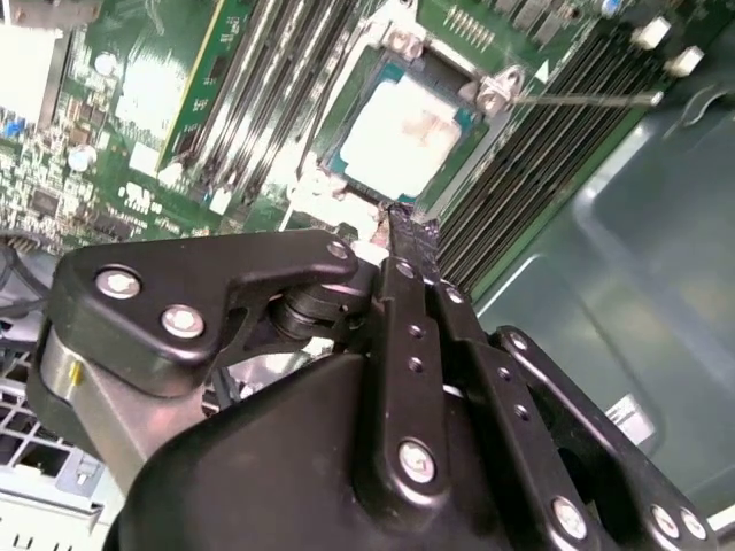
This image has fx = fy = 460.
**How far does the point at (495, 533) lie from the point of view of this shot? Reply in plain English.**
Close to 6.7cm.

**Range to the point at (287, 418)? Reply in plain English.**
Estimated at 6.8cm.

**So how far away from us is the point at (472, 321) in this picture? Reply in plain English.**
Roughly 11.9cm.

